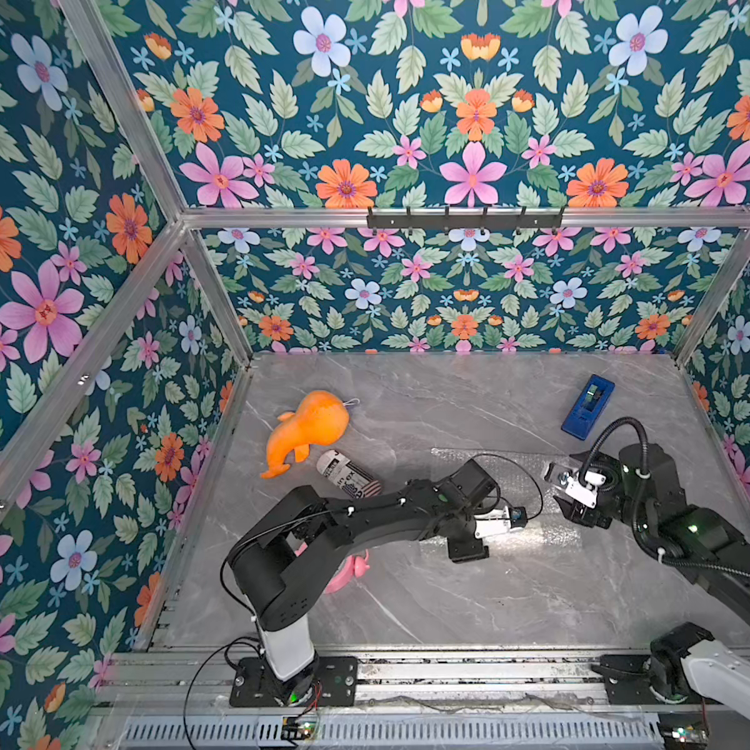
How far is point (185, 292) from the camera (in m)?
1.011
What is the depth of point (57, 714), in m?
0.671
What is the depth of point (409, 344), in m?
1.242
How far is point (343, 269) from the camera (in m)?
1.066
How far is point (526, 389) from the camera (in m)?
1.153
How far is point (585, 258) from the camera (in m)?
1.046
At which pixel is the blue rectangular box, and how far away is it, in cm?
(585, 413), 104.1 cm
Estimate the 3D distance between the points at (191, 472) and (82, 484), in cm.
30.0
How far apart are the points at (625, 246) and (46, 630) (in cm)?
124.7
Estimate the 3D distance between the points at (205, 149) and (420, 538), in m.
0.808
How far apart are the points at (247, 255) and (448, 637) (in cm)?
89.5
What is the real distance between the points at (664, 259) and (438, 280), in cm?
52.1
